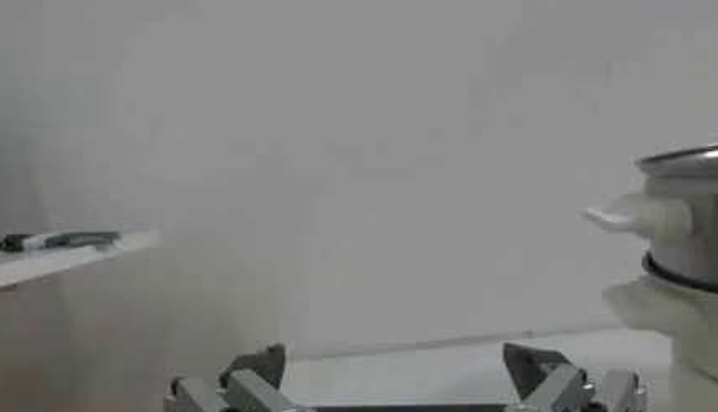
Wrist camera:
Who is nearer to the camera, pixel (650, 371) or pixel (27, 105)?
pixel (650, 371)
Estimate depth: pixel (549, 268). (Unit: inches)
Close to 27.5 in.
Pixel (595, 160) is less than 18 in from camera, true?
no
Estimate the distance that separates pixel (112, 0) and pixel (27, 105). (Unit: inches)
Close to 7.8 in.
